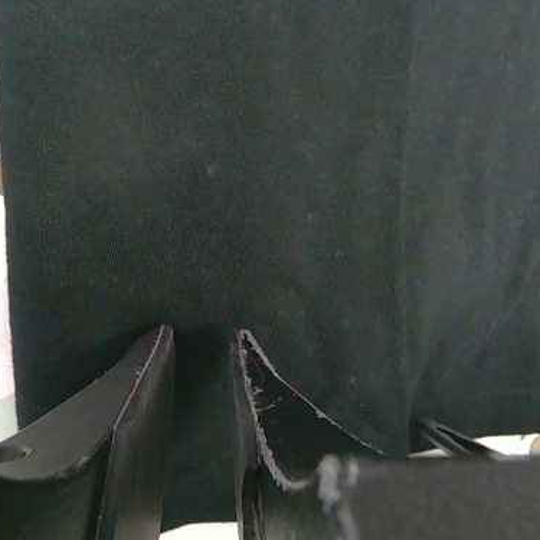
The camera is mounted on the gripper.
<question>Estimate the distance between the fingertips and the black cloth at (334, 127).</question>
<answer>2.7 in.</answer>
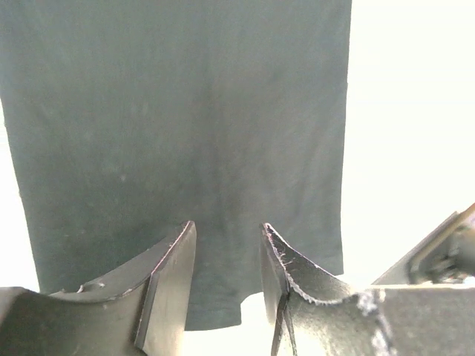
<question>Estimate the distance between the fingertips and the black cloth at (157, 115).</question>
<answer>3.3 in.</answer>
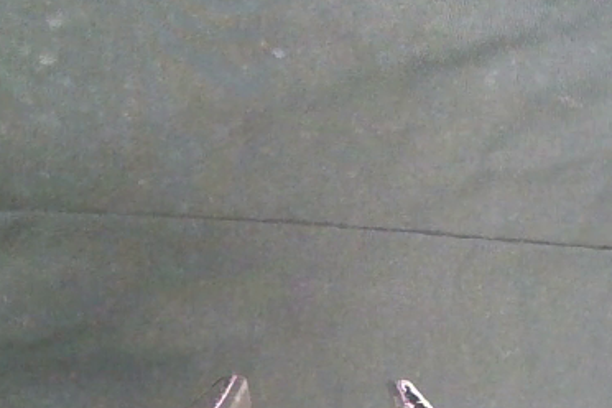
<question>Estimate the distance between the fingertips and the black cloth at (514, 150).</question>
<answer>5.6 in.</answer>
